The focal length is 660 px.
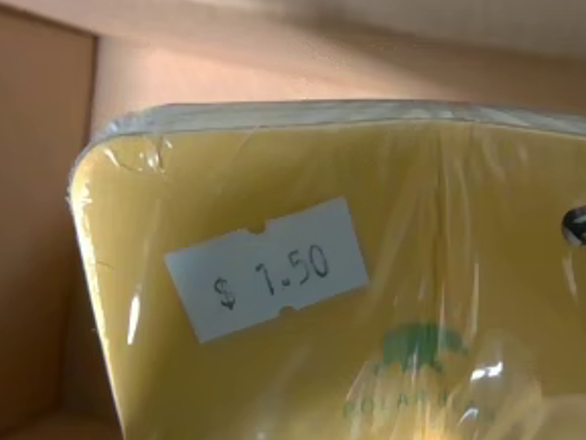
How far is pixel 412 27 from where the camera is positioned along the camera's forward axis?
0.320 ft

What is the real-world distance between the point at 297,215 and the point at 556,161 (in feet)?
0.094

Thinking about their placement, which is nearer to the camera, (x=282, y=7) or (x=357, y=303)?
(x=357, y=303)

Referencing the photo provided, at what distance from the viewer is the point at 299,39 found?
0.121 m

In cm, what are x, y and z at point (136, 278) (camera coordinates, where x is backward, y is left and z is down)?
(-7.4, 1.6, 0.6)

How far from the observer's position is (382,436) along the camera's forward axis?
0.073 m

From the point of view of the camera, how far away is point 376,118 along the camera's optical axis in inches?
2.80

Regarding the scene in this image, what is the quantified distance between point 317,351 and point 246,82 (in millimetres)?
150

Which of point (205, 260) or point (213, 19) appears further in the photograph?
point (213, 19)

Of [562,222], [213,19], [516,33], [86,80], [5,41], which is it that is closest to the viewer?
[562,222]

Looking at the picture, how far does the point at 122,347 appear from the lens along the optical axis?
75 mm

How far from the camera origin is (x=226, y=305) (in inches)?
2.90

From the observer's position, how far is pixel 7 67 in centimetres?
19.4

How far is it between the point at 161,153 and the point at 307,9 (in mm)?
42

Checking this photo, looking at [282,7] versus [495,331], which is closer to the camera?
[495,331]

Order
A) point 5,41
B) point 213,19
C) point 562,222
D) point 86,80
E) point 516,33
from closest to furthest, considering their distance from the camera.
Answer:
1. point 562,222
2. point 516,33
3. point 213,19
4. point 5,41
5. point 86,80

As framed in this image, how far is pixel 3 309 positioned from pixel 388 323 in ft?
0.558

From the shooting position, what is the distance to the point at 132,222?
2.90 inches

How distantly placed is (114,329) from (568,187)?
5.2 centimetres

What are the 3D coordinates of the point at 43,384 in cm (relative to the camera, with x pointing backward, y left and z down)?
(-23.7, 8.3, 5.6)

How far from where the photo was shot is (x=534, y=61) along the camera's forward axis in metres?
0.096

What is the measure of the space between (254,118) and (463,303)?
0.099 ft

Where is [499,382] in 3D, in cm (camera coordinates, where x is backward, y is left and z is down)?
(-7.0, -2.3, 1.8)
